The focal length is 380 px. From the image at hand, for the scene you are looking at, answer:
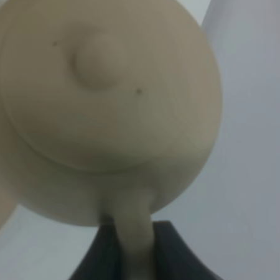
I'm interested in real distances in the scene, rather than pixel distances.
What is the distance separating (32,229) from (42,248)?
3.5 centimetres

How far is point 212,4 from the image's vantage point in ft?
1.52

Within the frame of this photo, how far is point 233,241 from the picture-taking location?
1.660 feet

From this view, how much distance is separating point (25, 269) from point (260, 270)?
30.2 centimetres

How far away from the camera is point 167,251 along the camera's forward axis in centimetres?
9.6

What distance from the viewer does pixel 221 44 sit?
1.535 feet

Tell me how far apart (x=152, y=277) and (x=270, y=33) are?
0.39 m

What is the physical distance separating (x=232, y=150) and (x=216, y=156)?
0.92 inches

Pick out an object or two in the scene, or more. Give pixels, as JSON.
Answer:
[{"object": "brown teapot", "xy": [98, 106]}]

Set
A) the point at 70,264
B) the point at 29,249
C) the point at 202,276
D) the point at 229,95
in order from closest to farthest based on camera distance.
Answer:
the point at 202,276 → the point at 29,249 → the point at 70,264 → the point at 229,95

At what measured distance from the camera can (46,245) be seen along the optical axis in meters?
0.34

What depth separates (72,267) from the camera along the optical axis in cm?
40.1

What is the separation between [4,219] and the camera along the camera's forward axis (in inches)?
11.73

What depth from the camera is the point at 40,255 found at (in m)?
0.34

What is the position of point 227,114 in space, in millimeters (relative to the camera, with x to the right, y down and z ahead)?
(109, -32, 484)

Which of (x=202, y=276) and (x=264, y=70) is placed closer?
(x=202, y=276)

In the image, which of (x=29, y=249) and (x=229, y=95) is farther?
(x=229, y=95)

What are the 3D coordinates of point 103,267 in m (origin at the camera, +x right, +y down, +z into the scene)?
(-0.009, 0.030, 0.089)
